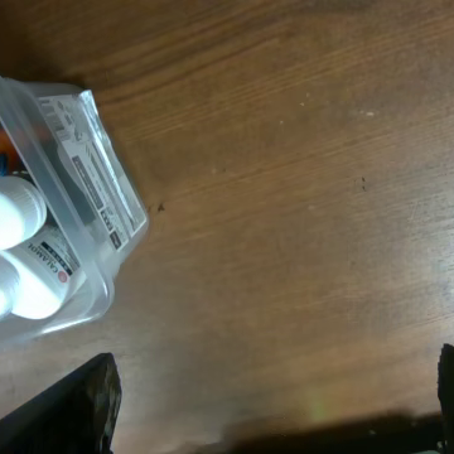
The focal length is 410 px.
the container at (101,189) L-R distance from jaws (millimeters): 93 to the left
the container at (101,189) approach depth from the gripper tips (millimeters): 149
